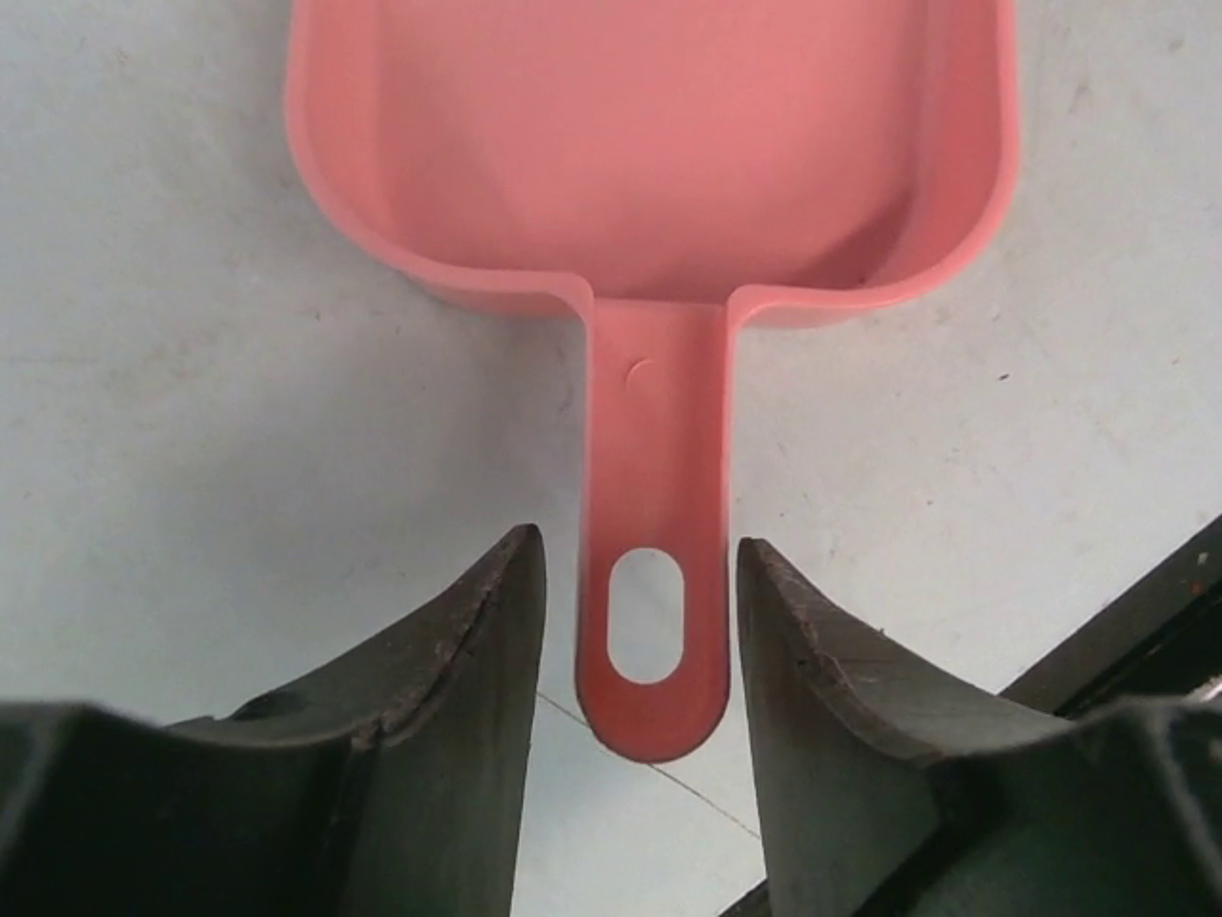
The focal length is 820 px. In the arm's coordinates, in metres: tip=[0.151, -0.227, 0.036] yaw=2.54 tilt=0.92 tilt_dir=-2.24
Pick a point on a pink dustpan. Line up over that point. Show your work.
Pink dustpan: pixel (676, 170)
Spot straight below the gripper: (635, 559)
Gap right in the picture ≈ 0.012 m
Gap up in the picture ≈ 0.082 m
Picture right, in the arm's axes = (cos(yaw), sin(yaw)) = (cos(2.54), sin(2.54)) = (-0.824, 0.566)
Picture up, in the arm's axes = (-sin(yaw), cos(yaw)) = (-0.566, -0.824)
Move = gap right * picture right + gap up * picture up = 0.012 * (-0.824, 0.566) + 0.082 * (-0.566, -0.824) = (-0.056, -0.061) m
Target = tip + move = (0.151, -0.227) + (-0.056, -0.061) = (0.095, -0.288) m
Distance to move = sqrt((-0.056)^2 + (-0.061)^2) = 0.083 m
Lined up before the move (within 0.02 m)? 0.083 >= 0.02, so no
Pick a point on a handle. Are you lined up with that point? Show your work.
Handle: pixel (659, 342)
Spot straight below the gripper: (635, 559)
Gap right in the picture ≈ 0.004 m
Gap up in the picture ≈ 0.038 m
Picture right, in the arm's axes = (cos(yaw), sin(yaw)) = (cos(2.54), sin(2.54)) = (-0.824, 0.566)
Picture up, in the arm's axes = (-sin(yaw), cos(yaw)) = (-0.566, -0.824)
Move = gap right * picture right + gap up * picture up = 0.004 * (-0.824, 0.566) + 0.038 * (-0.566, -0.824) = (-0.025, -0.029) m
Target = tip + move = (0.151, -0.227) + (-0.025, -0.029) = (0.126, -0.256) m
Distance to move = sqrt((-0.025)^2 + (-0.029)^2) = 0.038 m
Lined up (within 0.02 m)? 0.038 >= 0.02, so no
